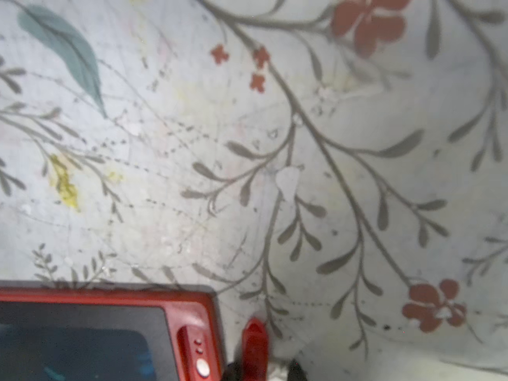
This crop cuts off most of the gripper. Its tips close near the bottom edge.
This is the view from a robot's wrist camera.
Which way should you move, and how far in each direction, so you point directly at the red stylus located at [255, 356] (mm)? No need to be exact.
4 left, 11 up
